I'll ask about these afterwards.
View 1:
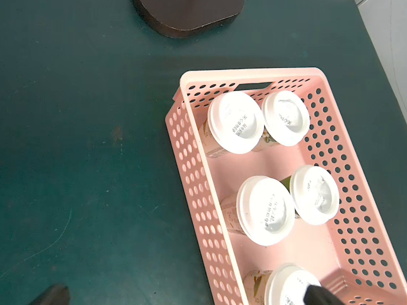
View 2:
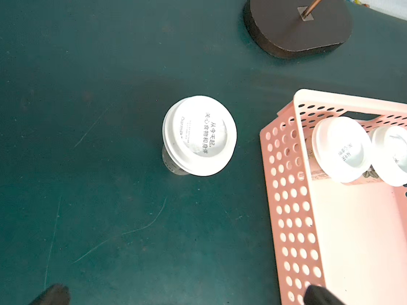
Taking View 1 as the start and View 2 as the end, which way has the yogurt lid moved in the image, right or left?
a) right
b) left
a)
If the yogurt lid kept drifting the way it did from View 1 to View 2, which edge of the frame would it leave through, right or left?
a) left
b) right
b)
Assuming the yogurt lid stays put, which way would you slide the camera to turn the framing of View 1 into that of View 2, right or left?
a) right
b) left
b)
